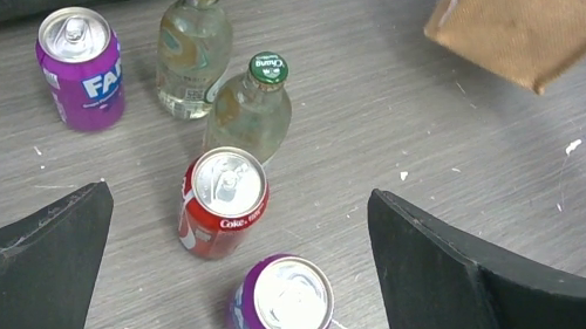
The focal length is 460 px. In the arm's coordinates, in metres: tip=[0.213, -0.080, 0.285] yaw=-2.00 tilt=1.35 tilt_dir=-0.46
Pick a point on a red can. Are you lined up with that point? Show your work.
Red can: at (225, 185)
Going straight down, the gripper lands at: (190, 304)
Offset right in the picture ≈ 0.015 m
Offset up in the picture ≈ 0.066 m
Picture right, in the arm's axes = (cos(yaw), sin(yaw)) = (cos(-2.00), sin(-2.00)) = (-0.416, -0.909)
Picture up, in the arm's axes = (-sin(yaw), cos(yaw)) = (0.909, -0.416)
Move = offset right × picture right + offset up × picture up = 0.015 × (-0.416, -0.909) + 0.066 × (0.909, -0.416) = (0.054, -0.041) m
Goal = tip + move = (0.213, -0.080) + (0.054, -0.041) = (0.267, -0.121) m
Length of the move = √(0.054² + (-0.041)²) = 0.068 m
Lined up (within 0.02 m)? 0.068 ≥ 0.02, so no
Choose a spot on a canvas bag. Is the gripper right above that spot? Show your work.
Canvas bag: at (530, 1)
Going straight down, the gripper lands at: (190, 304)
Offset right in the picture ≈ 0.281 m
Offset up in the picture ≈ 0.249 m
Picture right, in the arm's axes = (cos(yaw), sin(yaw)) = (cos(-2.00), sin(-2.00)) = (-0.416, -0.909)
Picture up, in the arm's axes = (-sin(yaw), cos(yaw)) = (0.909, -0.416)
Move = offset right × picture right + offset up × picture up = 0.281 × (-0.416, -0.909) + 0.249 × (0.909, -0.416) = (0.109, -0.359) m
Goal = tip + move = (0.213, -0.080) + (0.109, -0.359) = (0.322, -0.439) m
Length of the move = √(0.109² + (-0.359)²) = 0.375 m
Lined up (within 0.02 m)? 0.375 ≥ 0.02, so no
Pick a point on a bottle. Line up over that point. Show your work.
Bottle: at (193, 46)
Going straight down, the gripper lands at: (190, 304)
Offset right in the picture ≈ -0.015 m
Offset up in the picture ≈ 0.179 m
Picture right, in the arm's axes = (cos(yaw), sin(yaw)) = (cos(-2.00), sin(-2.00)) = (-0.416, -0.909)
Picture up, in the arm's axes = (-sin(yaw), cos(yaw)) = (0.909, -0.416)
Move = offset right × picture right + offset up × picture up = -0.015 × (-0.416, -0.909) + 0.179 × (0.909, -0.416) = (0.169, -0.061) m
Goal = tip + move = (0.213, -0.080) + (0.169, -0.061) = (0.382, -0.141) m
Length of the move = √(0.169² + (-0.061)²) = 0.180 m
Lined up before the move (within 0.02 m)? 0.180 ≥ 0.02, so no
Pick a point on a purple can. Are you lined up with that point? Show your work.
Purple can: at (76, 42)
Going straight down, the gripper lands at: (190, 304)
Offset right in the picture ≈ -0.105 m
Offset up in the picture ≈ 0.175 m
Picture right, in the arm's axes = (cos(yaw), sin(yaw)) = (cos(-2.00), sin(-2.00)) = (-0.416, -0.909)
Picture up, in the arm's axes = (-sin(yaw), cos(yaw)) = (0.909, -0.416)
Move = offset right × picture right + offset up × picture up = -0.105 × (-0.416, -0.909) + 0.175 × (0.909, -0.416) = (0.203, 0.023) m
Goal = tip + move = (0.213, -0.080) + (0.203, 0.023) = (0.416, -0.057) m
Length of the move = √(0.203² + 0.023²) = 0.204 m
Lined up (within 0.02 m)? 0.204 ≥ 0.02, so no
